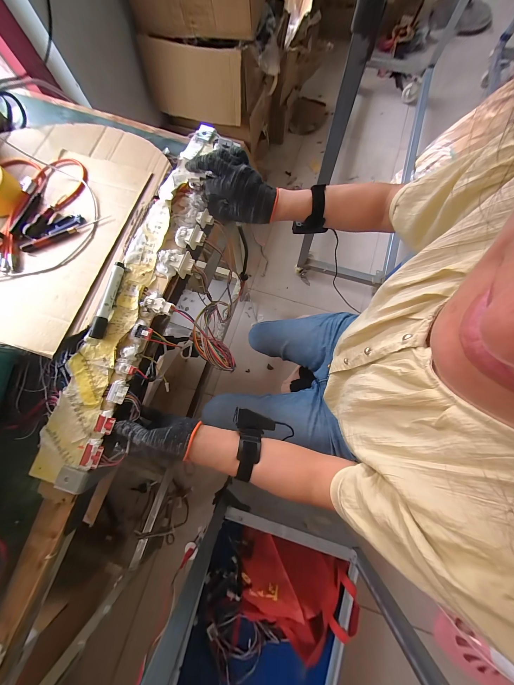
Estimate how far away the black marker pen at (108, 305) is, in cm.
36.5
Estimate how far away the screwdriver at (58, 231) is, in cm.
40.9
